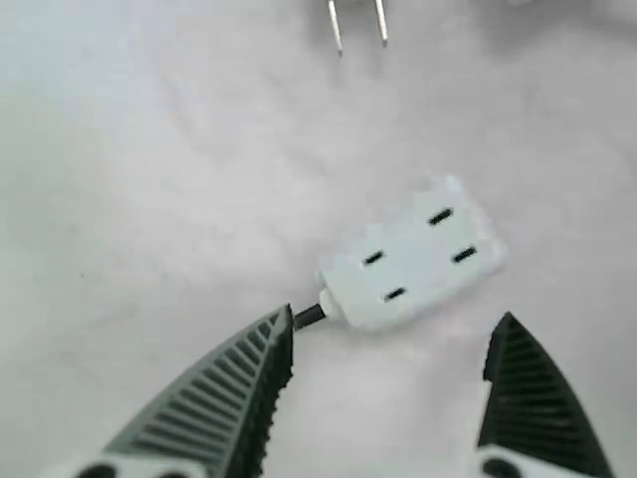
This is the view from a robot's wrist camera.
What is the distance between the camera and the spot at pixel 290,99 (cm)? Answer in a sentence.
It's about 14.2 centimetres away.

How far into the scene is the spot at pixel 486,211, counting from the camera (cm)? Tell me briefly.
Approximately 14.6 centimetres.

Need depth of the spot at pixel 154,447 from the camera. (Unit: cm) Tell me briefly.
Somewhere near 8.1 centimetres.

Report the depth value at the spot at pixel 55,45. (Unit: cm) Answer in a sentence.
That's 14.4 centimetres.

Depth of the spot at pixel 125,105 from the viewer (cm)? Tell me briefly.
Looks like 14.7 centimetres.

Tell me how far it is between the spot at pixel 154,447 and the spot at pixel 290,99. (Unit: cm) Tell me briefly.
Somewhere around 10.4 centimetres.

